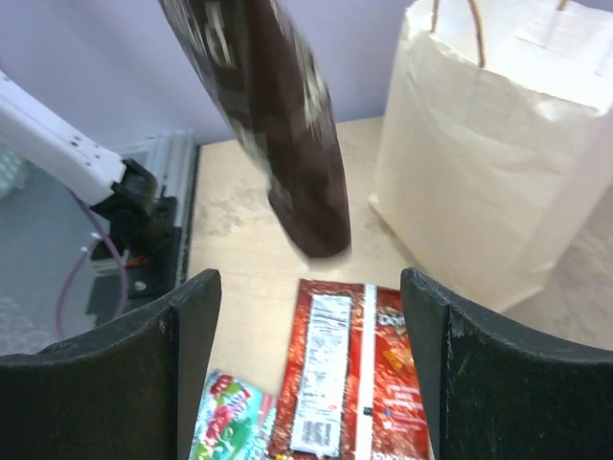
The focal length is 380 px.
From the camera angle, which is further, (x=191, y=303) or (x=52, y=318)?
(x=52, y=318)

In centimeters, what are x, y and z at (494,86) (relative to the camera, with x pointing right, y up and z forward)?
(14.3, 11.7, 29.4)

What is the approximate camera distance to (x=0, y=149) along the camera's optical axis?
72.3 centimetres

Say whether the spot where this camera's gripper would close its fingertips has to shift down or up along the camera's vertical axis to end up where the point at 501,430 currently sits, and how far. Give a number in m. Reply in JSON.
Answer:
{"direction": "down", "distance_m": 0.022}

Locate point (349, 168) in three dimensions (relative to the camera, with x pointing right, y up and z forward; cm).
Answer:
(6.6, 12.3, 69.2)

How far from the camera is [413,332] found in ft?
0.434

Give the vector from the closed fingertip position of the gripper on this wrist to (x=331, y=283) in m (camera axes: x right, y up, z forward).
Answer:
(0.028, -0.053, 0.391)

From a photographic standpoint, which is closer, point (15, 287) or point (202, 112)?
point (15, 287)

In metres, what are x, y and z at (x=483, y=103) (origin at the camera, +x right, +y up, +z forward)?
(0.142, 0.109, 0.311)

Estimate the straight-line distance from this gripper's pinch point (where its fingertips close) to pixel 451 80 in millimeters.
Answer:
266

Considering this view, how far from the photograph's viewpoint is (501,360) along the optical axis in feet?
0.231

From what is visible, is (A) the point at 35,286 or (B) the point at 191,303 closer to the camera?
(B) the point at 191,303

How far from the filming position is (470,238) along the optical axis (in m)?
0.412

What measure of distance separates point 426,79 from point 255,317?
367 millimetres

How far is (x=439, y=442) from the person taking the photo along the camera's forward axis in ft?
0.349

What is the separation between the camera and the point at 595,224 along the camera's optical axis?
56.1cm

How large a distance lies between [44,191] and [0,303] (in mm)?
253

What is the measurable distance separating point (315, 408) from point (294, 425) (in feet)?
0.097

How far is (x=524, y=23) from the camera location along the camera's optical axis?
1.373 feet

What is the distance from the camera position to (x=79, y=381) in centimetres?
6.0

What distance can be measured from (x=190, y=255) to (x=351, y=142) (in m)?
0.371

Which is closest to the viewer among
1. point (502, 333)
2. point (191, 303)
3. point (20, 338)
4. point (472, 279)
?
point (502, 333)

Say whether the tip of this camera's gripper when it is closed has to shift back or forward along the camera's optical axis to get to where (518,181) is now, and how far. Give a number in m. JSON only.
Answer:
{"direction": "forward", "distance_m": 0.172}

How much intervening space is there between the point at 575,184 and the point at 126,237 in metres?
0.547

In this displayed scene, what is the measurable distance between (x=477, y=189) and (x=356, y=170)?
1.113 ft

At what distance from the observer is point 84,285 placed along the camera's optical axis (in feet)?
1.914

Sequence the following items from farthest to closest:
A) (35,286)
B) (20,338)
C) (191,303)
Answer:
(35,286), (20,338), (191,303)
